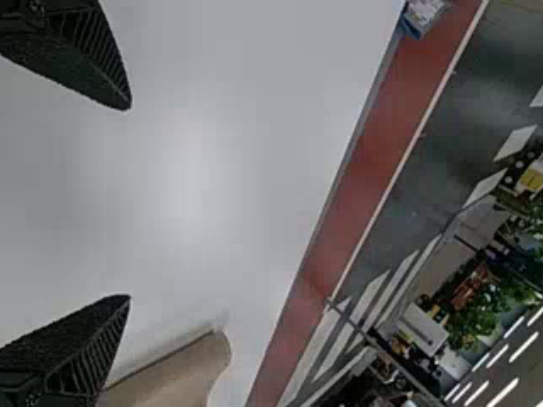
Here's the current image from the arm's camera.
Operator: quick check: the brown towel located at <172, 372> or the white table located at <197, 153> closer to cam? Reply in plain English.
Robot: The white table is closer.
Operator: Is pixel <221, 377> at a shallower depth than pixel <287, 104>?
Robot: No
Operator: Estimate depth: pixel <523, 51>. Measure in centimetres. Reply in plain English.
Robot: Its depth is about 361.4 cm.
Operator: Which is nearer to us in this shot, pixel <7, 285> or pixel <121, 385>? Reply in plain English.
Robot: Pixel <7, 285> is nearer the lens.
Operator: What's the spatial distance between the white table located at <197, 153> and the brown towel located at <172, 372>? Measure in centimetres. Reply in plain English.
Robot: Approximately 29.5 cm.
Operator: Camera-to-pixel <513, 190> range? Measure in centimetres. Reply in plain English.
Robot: It's roughly 762.1 cm from the lens.
